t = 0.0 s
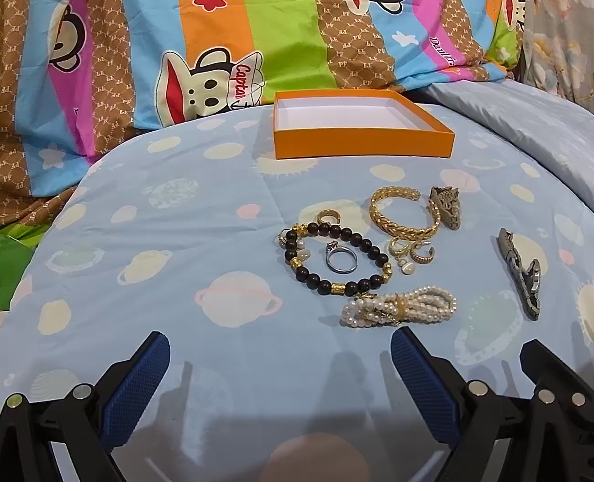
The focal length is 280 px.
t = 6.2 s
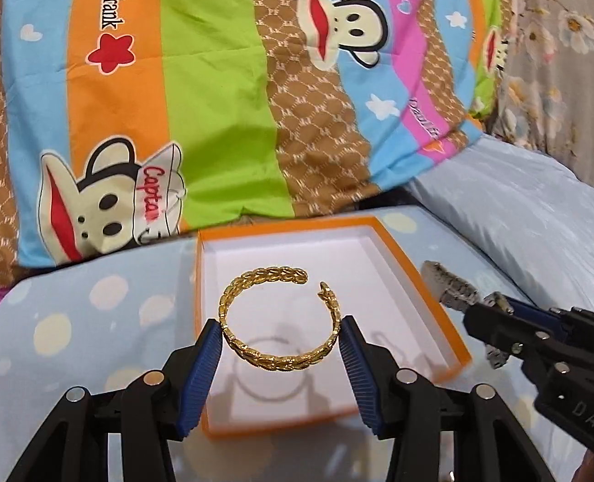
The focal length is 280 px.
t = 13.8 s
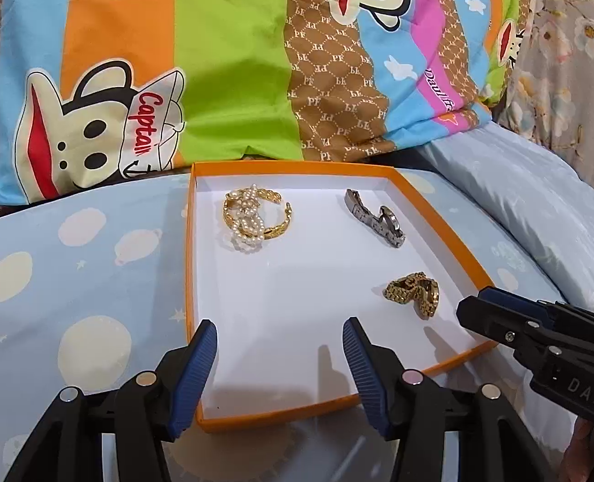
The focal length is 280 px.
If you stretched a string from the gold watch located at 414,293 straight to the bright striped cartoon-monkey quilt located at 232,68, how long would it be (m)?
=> approx. 0.298m
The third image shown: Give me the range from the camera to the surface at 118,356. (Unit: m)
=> approx. 0.122m
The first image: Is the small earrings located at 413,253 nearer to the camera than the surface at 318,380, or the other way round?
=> the surface at 318,380
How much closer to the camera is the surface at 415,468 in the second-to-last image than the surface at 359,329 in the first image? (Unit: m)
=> 0.100m
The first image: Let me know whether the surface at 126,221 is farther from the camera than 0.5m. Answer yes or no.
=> no
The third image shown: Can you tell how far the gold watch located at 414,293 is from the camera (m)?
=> approx. 0.188m
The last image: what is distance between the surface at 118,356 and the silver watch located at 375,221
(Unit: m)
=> approx. 0.218m
